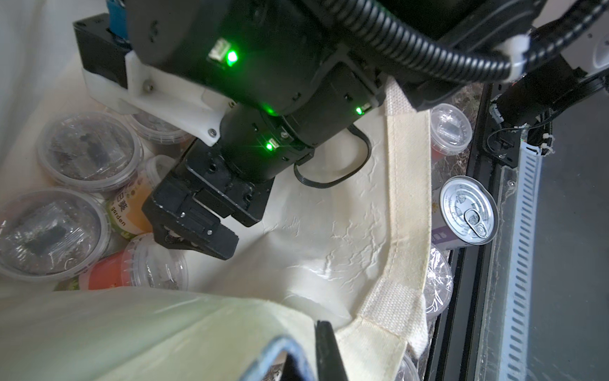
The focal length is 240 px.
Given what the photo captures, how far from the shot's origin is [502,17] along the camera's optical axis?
2.73 inches

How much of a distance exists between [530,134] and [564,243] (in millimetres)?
189

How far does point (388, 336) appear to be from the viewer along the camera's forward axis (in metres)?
0.12

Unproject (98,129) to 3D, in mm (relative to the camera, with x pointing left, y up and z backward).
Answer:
(186, 51, -222)

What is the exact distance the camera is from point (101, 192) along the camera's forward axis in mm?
215

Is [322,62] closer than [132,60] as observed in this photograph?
Yes

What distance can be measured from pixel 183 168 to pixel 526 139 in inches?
22.11

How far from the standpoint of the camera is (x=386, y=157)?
0.18 meters

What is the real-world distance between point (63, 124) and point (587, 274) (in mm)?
688

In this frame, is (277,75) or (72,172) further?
(72,172)

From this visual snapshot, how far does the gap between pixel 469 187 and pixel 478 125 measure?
8.68 inches

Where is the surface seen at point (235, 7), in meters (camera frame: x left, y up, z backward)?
(0.020, 0.049, -0.071)

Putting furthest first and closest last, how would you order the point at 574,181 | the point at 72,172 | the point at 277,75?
the point at 574,181, the point at 72,172, the point at 277,75

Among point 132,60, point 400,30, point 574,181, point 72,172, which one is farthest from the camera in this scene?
point 574,181

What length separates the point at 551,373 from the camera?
29.0 centimetres

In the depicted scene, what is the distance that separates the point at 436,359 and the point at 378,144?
0.27 metres

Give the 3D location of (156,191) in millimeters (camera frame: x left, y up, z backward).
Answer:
(89, -1, -147)

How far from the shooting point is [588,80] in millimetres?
297

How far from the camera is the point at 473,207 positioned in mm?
263

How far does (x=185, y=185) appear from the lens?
0.519ft

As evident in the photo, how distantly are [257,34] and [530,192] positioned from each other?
0.50m

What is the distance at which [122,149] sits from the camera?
0.738 feet
